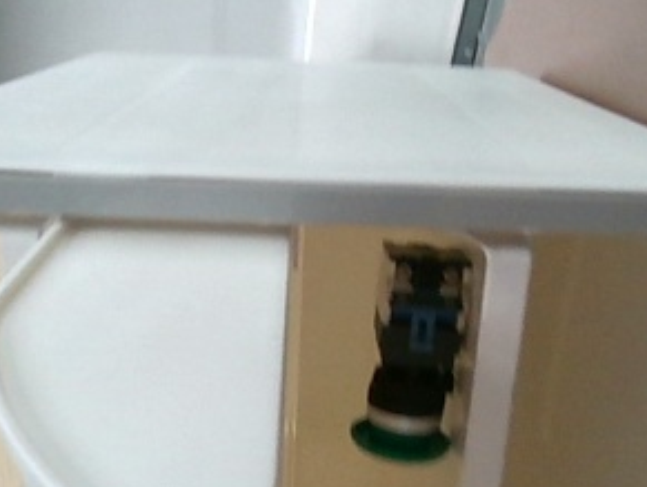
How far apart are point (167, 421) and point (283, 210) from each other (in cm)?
8.9

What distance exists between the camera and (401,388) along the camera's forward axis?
12.40 inches

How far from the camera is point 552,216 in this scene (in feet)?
0.741

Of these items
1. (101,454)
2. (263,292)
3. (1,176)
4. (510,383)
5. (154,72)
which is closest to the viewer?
(101,454)

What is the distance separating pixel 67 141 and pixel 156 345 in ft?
0.362

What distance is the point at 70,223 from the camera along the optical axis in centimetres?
23.0

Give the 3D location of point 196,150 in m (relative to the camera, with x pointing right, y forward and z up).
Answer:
(-0.037, 0.251, 0.027)

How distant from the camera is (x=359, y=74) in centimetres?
48.6

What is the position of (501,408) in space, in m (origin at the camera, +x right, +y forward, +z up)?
(0.052, 0.250, -0.048)

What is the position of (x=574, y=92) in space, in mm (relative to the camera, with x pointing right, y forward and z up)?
(140, 487, 84)

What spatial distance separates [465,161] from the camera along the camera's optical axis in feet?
0.829

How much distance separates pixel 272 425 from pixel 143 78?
1.014 feet

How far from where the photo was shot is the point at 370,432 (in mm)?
324

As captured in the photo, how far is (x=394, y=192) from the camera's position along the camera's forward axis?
22.3 cm

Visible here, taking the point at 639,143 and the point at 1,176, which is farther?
the point at 639,143

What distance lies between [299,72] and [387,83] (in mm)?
58

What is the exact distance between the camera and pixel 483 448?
0.256 metres

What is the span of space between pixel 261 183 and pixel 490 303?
73 millimetres

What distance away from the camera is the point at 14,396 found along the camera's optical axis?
0.151m

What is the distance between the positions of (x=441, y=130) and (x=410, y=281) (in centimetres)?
5.4

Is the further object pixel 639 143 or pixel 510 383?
pixel 639 143

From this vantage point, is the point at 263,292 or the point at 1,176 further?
the point at 1,176

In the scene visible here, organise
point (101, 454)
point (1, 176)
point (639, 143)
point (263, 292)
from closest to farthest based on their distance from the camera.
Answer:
point (101, 454), point (263, 292), point (1, 176), point (639, 143)
